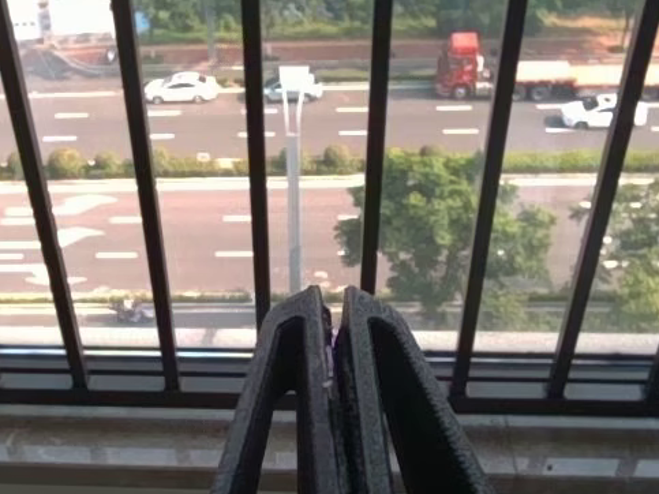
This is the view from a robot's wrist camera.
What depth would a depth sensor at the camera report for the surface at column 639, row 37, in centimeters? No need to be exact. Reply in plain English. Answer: The distance between the lens and the surface at column 639, row 37 is 92 cm.
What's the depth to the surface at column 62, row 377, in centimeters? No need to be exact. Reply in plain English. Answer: From the lens, the surface at column 62, row 377 is about 120 cm away.
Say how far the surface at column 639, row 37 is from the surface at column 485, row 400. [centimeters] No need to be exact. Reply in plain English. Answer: From the surface at column 639, row 37 to the surface at column 485, row 400 it is 48 cm.
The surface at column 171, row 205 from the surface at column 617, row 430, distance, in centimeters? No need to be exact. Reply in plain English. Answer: A straight line from the surface at column 171, row 205 to the surface at column 617, row 430 would be 64 cm long.
